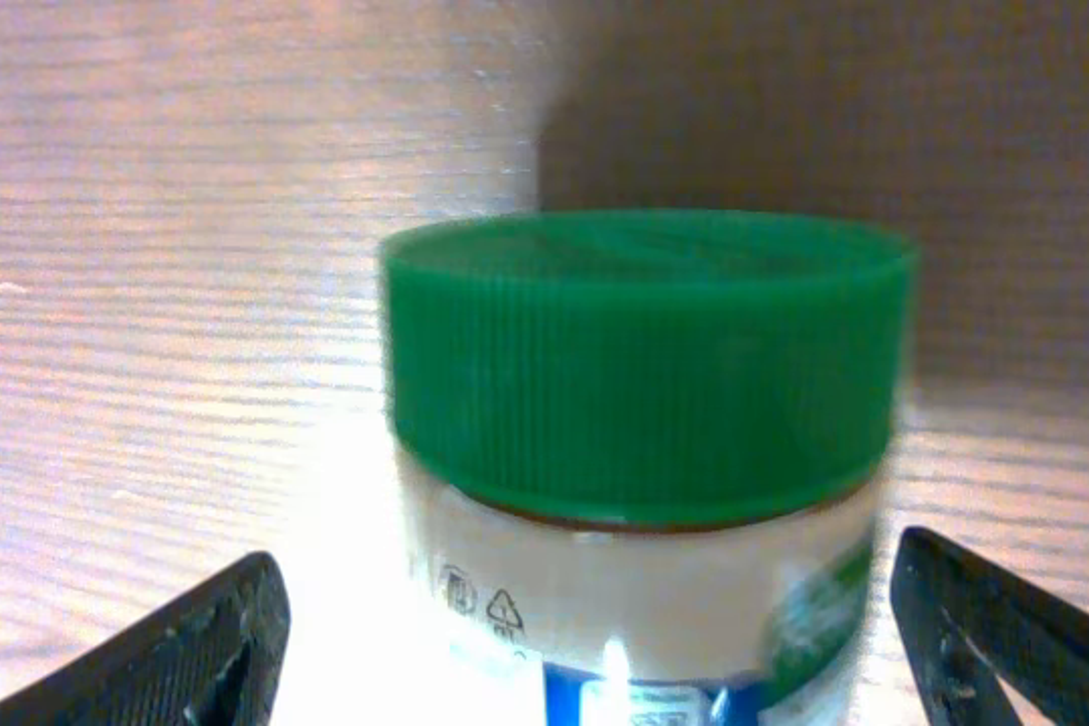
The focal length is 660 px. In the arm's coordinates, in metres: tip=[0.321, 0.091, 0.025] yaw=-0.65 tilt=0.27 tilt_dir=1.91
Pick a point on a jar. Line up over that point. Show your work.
Jar: pixel (656, 501)
Spot straight below the gripper: (571, 600)
Error right in the image ≈ 0.014 m
Error up in the image ≈ 0.027 m
Image right, in the arm's axes = (cos(yaw), sin(yaw)) = (cos(-0.65), sin(-0.65)) = (0.796, -0.605)
Image up, in the arm's axes = (-sin(yaw), cos(yaw)) = (0.605, 0.796)
Move = error right × image right + error up × image up = 0.014 × (0.796, -0.605) + 0.027 × (0.605, 0.796) = (0.027, 0.013) m
New position = tip + move = (0.321, 0.091) + (0.027, 0.013) = (0.348, 0.104) m
Length of the move = √(0.027² + 0.013²) = 0.030 m
Already lined up (within 0.02 m)? 0.030 ≥ 0.02, so no
